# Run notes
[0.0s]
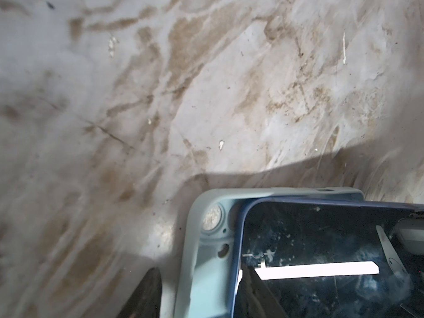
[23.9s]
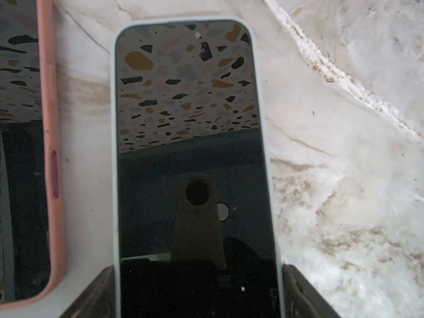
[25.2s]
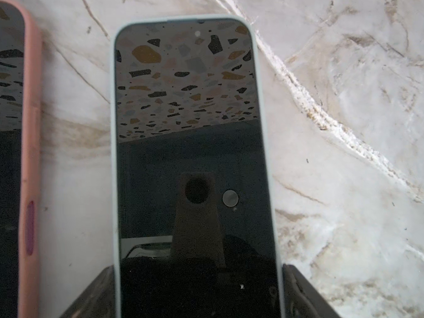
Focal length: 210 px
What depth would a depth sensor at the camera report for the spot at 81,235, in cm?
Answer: ~9.6 centimetres.
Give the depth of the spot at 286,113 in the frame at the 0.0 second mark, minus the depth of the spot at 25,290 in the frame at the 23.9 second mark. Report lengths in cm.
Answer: 3.6 centimetres.
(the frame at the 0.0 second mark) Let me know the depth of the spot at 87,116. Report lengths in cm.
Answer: ~7.3 centimetres.
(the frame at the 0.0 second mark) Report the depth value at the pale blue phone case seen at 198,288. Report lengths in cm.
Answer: ~10.1 centimetres.
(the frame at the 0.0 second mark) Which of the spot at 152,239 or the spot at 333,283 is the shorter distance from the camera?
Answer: The spot at 152,239.
